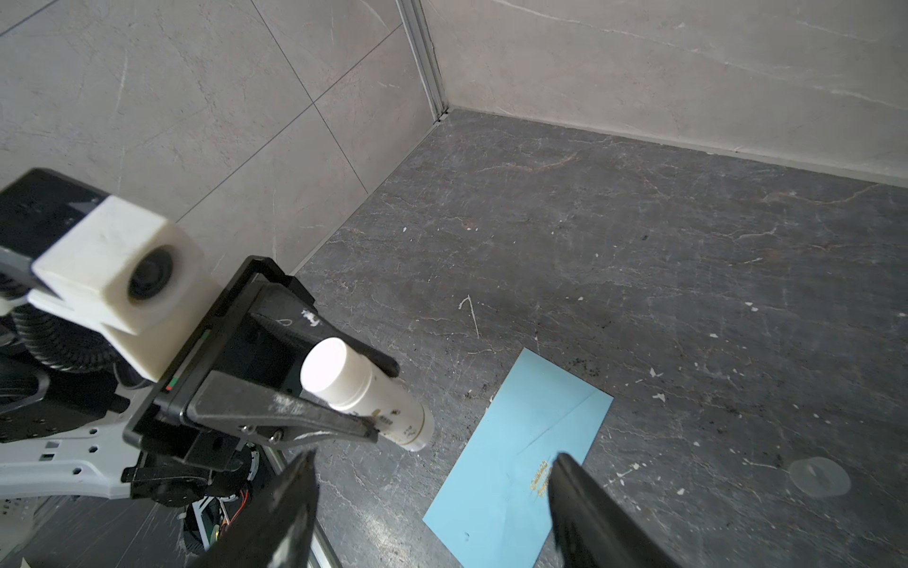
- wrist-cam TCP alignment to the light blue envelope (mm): right 58, down 264
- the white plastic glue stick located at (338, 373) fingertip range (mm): 53
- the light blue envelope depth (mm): 331
